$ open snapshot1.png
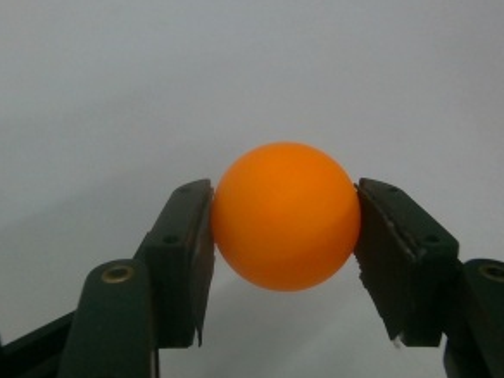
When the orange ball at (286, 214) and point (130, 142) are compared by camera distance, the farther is point (130, 142).
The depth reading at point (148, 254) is 2.8 inches.
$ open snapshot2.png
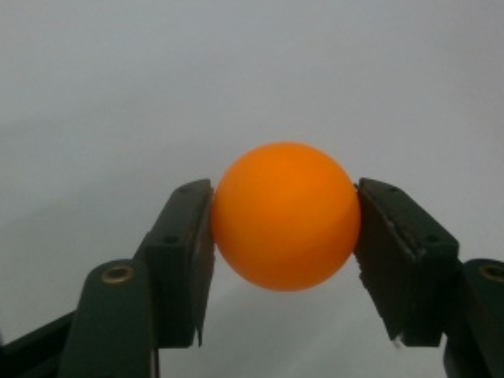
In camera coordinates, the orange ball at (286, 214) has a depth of 3.2 inches.
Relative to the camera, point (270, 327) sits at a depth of 6.8 inches.
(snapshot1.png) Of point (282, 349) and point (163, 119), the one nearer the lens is point (282, 349).
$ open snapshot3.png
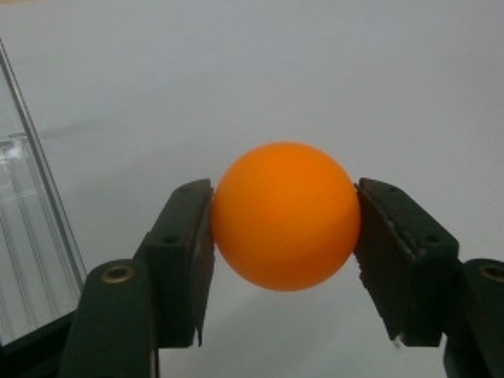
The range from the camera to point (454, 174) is 10.9 inches.
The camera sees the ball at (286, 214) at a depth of 3.2 inches.
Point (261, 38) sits 12.0 inches from the camera.
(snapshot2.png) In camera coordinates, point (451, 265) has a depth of 2.7 inches.
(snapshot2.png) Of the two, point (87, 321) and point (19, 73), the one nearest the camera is point (87, 321).
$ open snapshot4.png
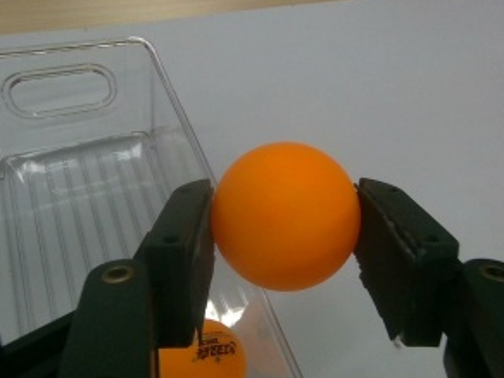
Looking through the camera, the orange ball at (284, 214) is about 3.2 inches away.
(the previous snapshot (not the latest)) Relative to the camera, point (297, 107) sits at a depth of 10.8 inches.
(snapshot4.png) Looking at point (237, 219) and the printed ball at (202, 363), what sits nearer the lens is point (237, 219).
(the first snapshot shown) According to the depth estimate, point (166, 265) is 2.8 inches from the camera.
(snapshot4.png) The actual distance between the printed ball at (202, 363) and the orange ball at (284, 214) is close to 3.8 inches.
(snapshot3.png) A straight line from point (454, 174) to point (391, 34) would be 6.0 inches long.
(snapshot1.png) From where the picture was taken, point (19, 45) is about 7.9 inches away.
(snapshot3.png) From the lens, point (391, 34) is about 13.7 inches away.
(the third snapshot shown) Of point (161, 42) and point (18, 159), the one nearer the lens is point (18, 159).
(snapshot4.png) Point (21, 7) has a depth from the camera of 12.7 inches.
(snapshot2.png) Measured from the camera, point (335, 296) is 7.3 inches away.
